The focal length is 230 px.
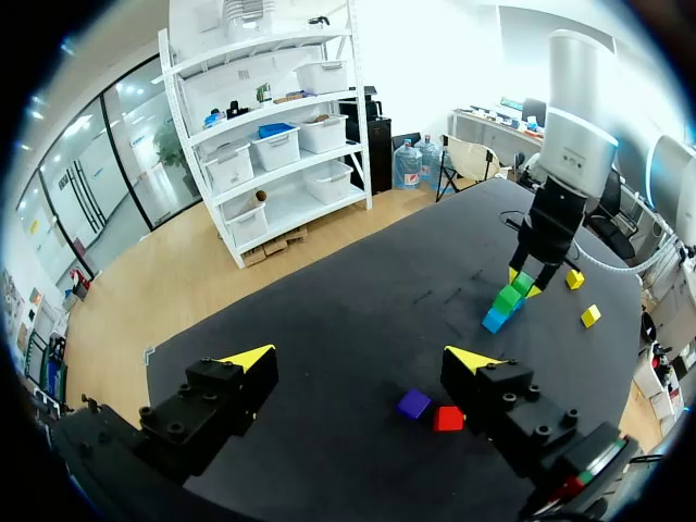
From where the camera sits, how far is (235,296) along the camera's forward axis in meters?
1.333

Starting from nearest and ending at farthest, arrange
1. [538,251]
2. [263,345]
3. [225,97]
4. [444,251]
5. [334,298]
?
[538,251] → [263,345] → [334,298] → [444,251] → [225,97]

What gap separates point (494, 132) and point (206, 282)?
11.665 feet

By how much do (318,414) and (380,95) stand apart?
2.375 metres

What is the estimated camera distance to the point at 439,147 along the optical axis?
6.093 feet

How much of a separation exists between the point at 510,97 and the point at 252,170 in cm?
293.1

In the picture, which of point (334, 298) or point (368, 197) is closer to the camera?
point (334, 298)

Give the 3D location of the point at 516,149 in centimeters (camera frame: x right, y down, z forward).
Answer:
(199.9, -147.7, 211.9)

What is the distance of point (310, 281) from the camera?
0.409 m

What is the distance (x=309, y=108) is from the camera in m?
1.469

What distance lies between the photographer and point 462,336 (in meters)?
0.309

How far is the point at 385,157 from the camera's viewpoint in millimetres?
1800

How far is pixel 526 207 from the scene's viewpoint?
21.53 inches

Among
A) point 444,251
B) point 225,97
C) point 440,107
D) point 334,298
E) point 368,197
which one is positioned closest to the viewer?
point 334,298

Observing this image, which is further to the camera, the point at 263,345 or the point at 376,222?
the point at 376,222

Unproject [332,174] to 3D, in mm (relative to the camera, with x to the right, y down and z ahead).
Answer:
(-201, -700, 1653)

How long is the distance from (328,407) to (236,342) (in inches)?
7.37

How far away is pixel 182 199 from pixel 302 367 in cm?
332.2

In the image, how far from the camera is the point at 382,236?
481 millimetres

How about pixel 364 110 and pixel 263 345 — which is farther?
pixel 364 110

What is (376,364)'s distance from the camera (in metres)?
0.295

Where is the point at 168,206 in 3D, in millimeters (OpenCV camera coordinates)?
(-2609, -820, 2253)

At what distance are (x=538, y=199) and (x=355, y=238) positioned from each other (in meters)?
1.434
